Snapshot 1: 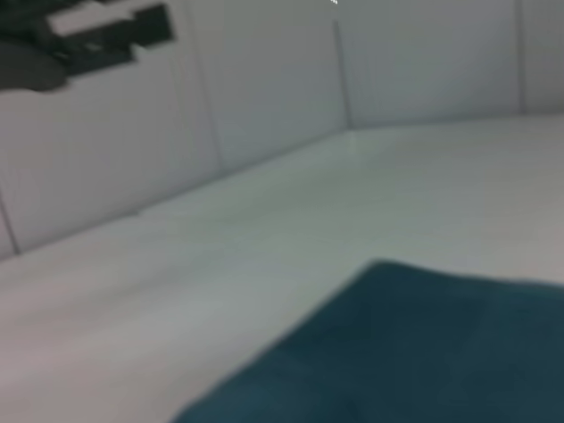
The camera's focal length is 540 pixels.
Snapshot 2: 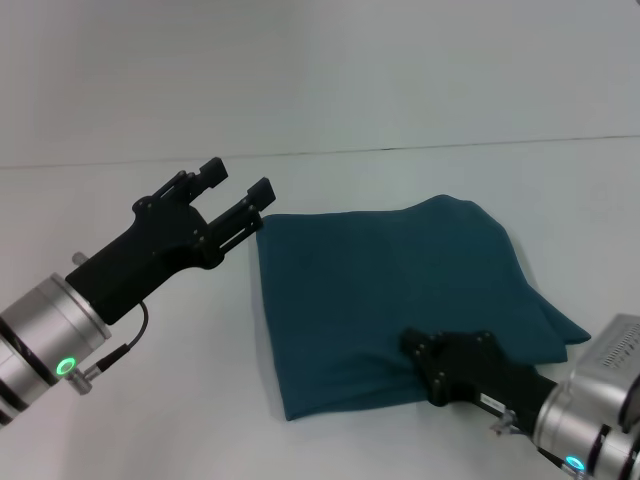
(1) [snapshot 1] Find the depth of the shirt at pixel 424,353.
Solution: 0.30 metres
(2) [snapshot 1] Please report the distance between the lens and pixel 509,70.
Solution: 0.98 metres
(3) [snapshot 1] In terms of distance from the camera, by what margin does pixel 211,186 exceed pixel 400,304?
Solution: 0.61 metres
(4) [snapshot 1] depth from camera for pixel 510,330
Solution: 0.30 metres
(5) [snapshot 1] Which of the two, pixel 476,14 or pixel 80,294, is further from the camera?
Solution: pixel 476,14
